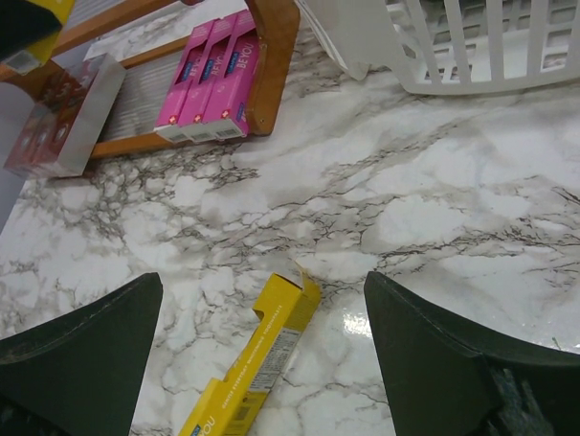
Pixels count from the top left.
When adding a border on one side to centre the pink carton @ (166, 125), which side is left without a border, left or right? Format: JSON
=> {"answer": "right"}
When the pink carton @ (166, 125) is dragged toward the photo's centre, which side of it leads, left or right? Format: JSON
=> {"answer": "right"}
